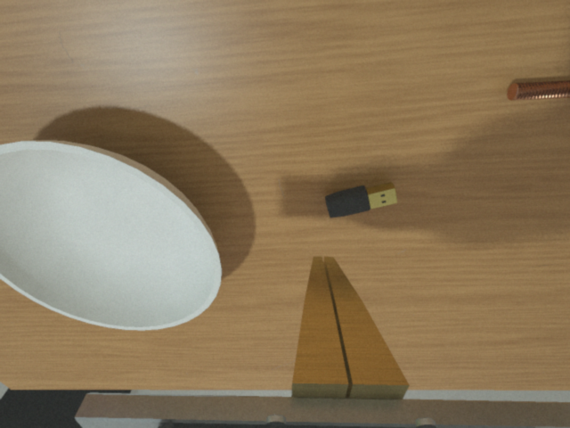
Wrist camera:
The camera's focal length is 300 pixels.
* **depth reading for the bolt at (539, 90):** 0.106 meters.
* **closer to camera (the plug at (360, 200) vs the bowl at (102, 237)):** The plug.
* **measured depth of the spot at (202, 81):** 0.116 meters.
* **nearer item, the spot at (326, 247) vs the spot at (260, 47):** The spot at (260, 47).
